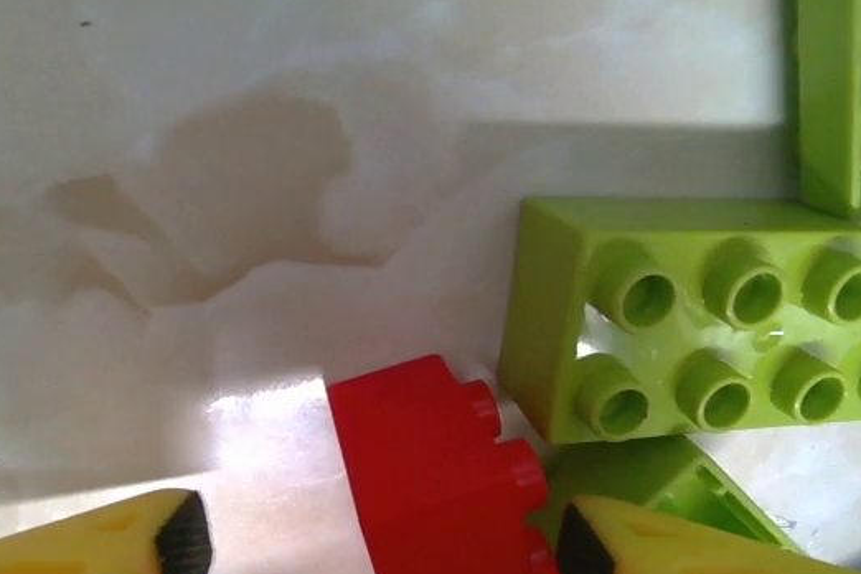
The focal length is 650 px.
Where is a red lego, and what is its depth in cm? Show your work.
Location: (444, 495)
Edges: (369, 545), (543, 502)
Span in pixels = √((543 - 369)² + (545 - 502)²) = 179 px
True span ≈ 2.3 cm
Depth = focal length × true span / span in pixels = 650 × 2.3 / 179 = 8.4 cm
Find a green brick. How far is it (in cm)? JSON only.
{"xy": [668, 315], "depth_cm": 8.3}
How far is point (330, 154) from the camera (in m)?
0.089
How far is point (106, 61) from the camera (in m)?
0.080
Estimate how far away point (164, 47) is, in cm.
8.0
